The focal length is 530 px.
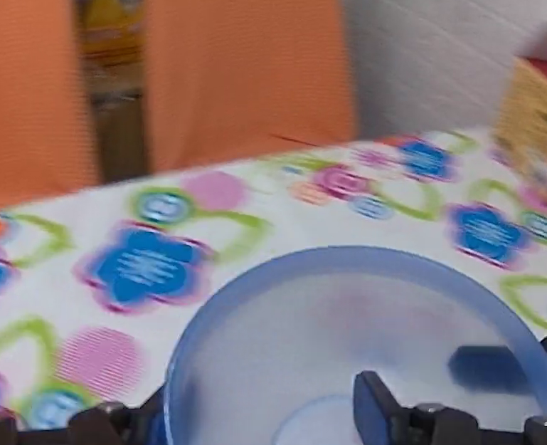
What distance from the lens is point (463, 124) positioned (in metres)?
0.876

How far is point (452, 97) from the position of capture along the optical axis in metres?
0.884

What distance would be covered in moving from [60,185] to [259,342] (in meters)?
0.696

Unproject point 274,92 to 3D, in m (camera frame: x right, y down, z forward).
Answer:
(0.000, -0.226, 0.901)

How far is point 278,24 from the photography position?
33.83 inches

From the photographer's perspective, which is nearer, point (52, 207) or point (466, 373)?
point (466, 373)

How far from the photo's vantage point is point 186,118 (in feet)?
2.753

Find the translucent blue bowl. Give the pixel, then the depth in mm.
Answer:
(365, 345), 155 mm

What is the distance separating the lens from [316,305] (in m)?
0.151

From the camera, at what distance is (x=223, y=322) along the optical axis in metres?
0.137

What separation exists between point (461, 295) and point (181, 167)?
74.8 cm

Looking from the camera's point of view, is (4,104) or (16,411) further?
(4,104)

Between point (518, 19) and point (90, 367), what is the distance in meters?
0.749

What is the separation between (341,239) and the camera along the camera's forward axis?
402 mm

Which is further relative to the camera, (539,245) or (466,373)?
(539,245)

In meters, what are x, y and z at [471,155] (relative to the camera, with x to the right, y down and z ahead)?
(0.207, -0.072, 0.527)

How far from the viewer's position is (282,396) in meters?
0.144

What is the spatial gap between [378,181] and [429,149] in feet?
0.313
